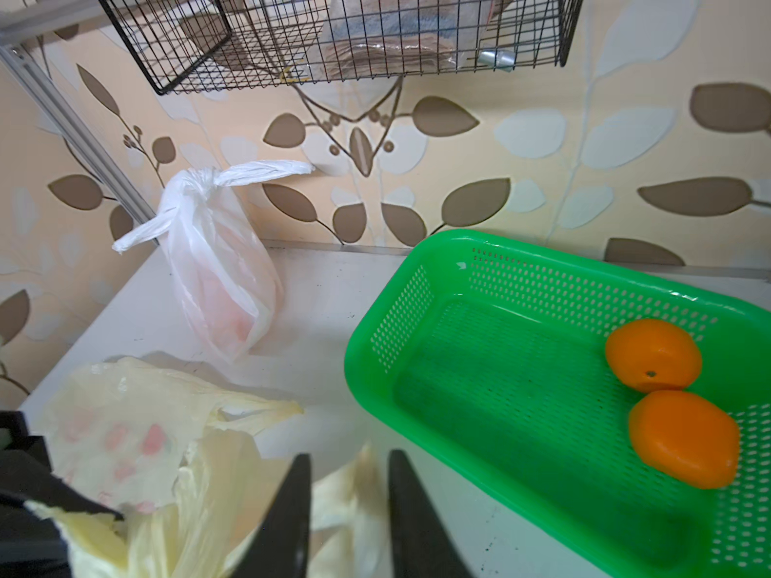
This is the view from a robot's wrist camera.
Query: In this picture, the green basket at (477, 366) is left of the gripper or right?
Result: right
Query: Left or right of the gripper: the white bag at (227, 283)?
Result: left
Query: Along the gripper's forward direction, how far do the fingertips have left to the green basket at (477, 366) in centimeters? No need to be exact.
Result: 28
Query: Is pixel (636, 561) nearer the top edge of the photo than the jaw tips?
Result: no
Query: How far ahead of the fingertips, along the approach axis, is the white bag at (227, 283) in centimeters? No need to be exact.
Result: 35
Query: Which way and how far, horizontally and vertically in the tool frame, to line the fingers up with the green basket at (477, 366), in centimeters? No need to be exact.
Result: right: 17 and down: 19
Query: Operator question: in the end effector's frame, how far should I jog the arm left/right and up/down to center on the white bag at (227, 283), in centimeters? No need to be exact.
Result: left: 17 and down: 11
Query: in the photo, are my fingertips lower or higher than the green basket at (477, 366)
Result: lower
